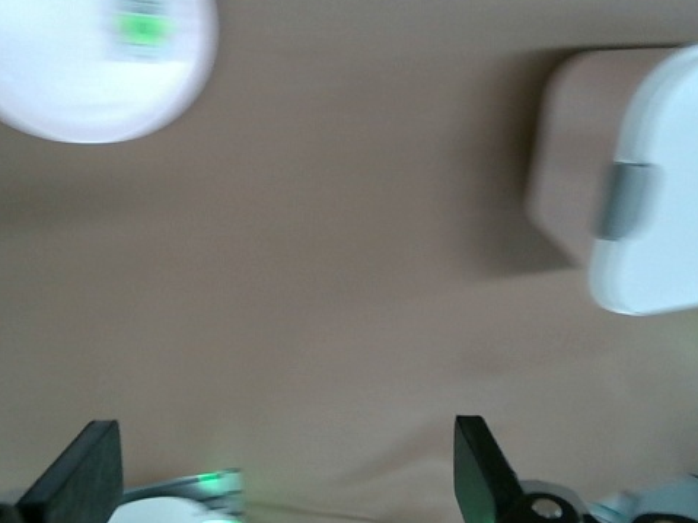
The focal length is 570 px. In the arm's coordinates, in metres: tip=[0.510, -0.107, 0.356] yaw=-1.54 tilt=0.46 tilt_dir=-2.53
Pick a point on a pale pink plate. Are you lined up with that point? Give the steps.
Pale pink plate: pixel (15, 37)
Where the gripper would land: (198, 104)
Offset right in the image ≈ -0.127 m
Offset up in the image ≈ 0.065 m
Image right, in the arm's axes = (cos(yaw), sin(yaw)) = (cos(-1.54), sin(-1.54)) = (0.031, -1.000)
Image up, in the arm's axes = (-sin(yaw), cos(yaw)) = (1.000, 0.031)
Move = offset right · image right + offset up · image up = -0.127 · (0.031, -1.000) + 0.065 · (1.000, 0.031) = (0.061, 0.129) m
New position = tip + move = (0.510, -0.107) + (0.061, 0.129) = (0.571, 0.022) m
Distance to move = √(0.061² + 0.129²) = 0.143 m
Lined up (within 0.02 m)? 0.143 ≥ 0.02, so no
